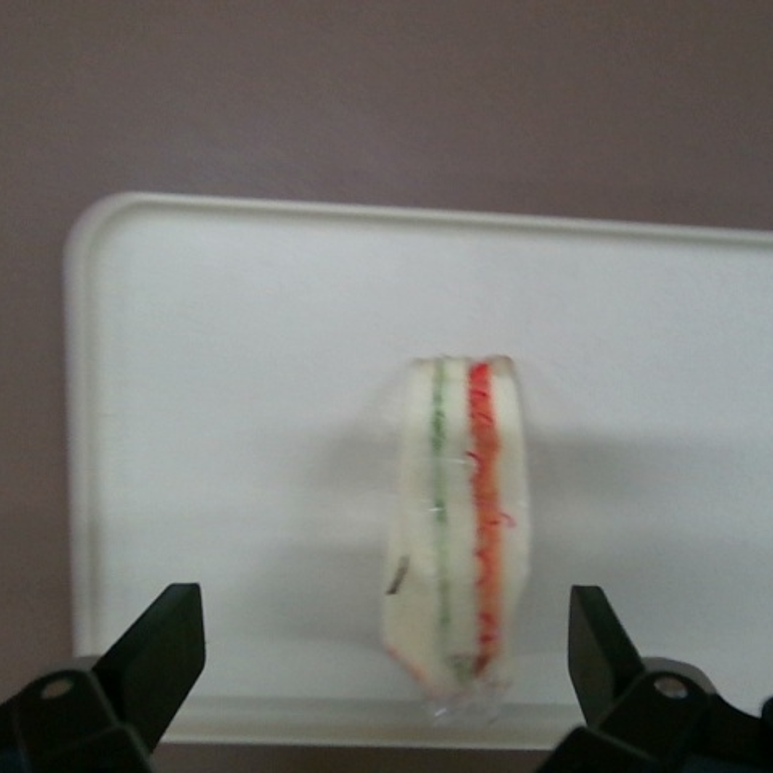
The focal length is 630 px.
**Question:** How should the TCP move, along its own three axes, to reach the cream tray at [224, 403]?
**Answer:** left 0.088 m, up 0.026 m, forward 0.139 m

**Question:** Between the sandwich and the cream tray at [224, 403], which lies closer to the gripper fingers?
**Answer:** sandwich

